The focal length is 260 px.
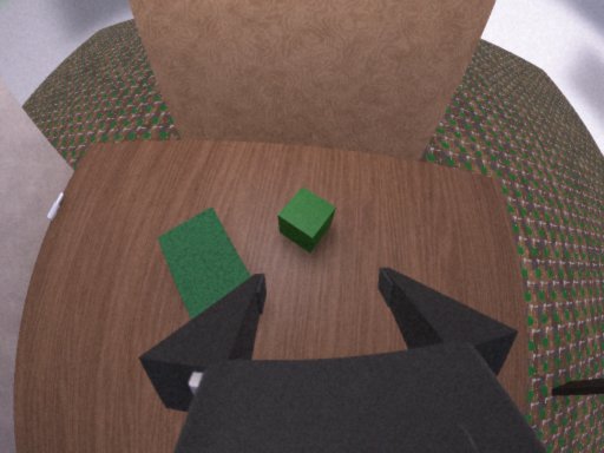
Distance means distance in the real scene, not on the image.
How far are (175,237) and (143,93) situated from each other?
2358mm

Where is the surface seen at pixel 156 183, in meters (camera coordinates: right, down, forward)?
(-0.216, -0.064, 0.347)

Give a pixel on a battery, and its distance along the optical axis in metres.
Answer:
[56,207], 0.314 metres

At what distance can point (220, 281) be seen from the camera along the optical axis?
0.248m

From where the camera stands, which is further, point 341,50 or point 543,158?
point 543,158

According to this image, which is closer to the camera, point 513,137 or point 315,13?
point 315,13

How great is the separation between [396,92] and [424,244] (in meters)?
0.453

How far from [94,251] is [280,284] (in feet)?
0.897

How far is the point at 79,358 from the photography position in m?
0.228

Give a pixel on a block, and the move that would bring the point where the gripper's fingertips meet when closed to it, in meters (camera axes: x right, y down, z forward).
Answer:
[306,218], offset (-0.008, -0.040, 0.125)

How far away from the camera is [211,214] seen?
0.281 meters

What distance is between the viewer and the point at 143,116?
1.702 metres

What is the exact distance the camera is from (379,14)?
40.1 centimetres

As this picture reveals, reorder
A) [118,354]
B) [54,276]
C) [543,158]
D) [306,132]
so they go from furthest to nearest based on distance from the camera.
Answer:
[543,158], [306,132], [54,276], [118,354]

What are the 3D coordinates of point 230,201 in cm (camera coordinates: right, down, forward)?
(-9.3, -3.3, 33.5)

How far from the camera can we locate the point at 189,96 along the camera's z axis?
638 mm

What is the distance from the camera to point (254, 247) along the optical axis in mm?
308

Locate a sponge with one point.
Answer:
(202,261)

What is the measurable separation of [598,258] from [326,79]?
2.742m

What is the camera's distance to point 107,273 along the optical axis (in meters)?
0.283
